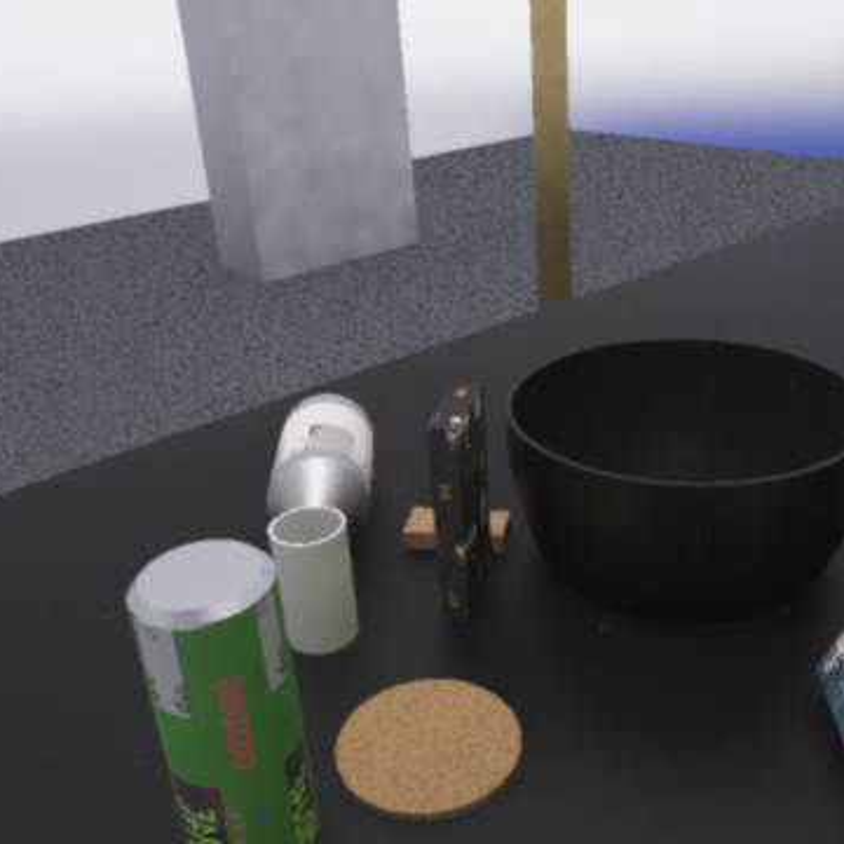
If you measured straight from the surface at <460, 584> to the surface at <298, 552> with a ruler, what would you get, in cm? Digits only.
9.0

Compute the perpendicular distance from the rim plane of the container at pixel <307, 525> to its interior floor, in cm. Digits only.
6.2

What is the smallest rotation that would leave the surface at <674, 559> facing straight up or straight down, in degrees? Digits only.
82

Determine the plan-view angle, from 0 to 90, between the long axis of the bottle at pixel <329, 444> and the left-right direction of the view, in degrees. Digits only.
89

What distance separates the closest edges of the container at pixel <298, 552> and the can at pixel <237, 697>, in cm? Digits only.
9.6

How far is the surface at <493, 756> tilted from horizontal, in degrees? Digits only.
0

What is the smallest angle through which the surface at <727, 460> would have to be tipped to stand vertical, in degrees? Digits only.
23

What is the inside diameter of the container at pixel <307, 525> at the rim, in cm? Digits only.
3.7

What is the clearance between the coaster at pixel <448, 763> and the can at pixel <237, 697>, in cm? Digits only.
1.7

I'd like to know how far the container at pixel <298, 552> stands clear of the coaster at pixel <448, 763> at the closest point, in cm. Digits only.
4.9

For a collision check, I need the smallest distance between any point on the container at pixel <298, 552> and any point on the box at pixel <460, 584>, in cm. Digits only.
4.6

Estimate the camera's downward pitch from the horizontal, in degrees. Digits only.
25

